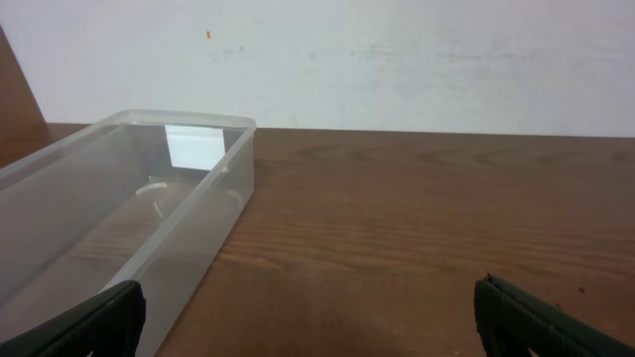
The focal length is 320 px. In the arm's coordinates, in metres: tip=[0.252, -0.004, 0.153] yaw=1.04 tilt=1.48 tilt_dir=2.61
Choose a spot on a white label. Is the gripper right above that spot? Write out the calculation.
White label: pixel (193, 147)
Where the gripper would land: below the image
Offset right in the image ≈ -0.163 m
Offset up in the image ≈ 0.318 m
Image right, in the arm's axes = (cos(yaw), sin(yaw)) = (cos(1.04), sin(1.04)) = (0.506, 0.862)
Image up, in the arm's axes = (-sin(yaw), cos(yaw)) = (-0.862, 0.506)
Move = offset right · image right + offset up · image up = -0.163 · (0.506, 0.862) + 0.318 · (-0.862, 0.506) = (-0.357, 0.020) m
Goal = tip + move = (0.252, -0.004) + (-0.357, 0.020) = (-0.105, 0.016) m
Distance to move = √((-0.357)² + 0.020²) = 0.358 m
Lined up (within 0.02 m)? 0.358 ≥ 0.02, so no
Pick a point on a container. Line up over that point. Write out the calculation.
Container: pixel (129, 214)
Where the gripper would land: below the image
Offset right in the image ≈ -0.224 m
Offset up in the image ≈ 0.242 m
Image right, in the arm's axes = (cos(yaw), sin(yaw)) = (cos(1.04), sin(1.04)) = (0.506, 0.862)
Image up, in the arm's axes = (-sin(yaw), cos(yaw)) = (-0.862, 0.506)
Move = offset right · image right + offset up · image up = -0.224 · (0.506, 0.862) + 0.242 · (-0.862, 0.506) = (-0.322, -0.071) m
Goal = tip + move = (0.252, -0.004) + (-0.322, -0.071) = (-0.070, -0.075) m
Distance to move = √((-0.322)² + (-0.071)²) = 0.330 m
Lined up to begin with (within 0.02 m)? 0.330 ≥ 0.02, so no
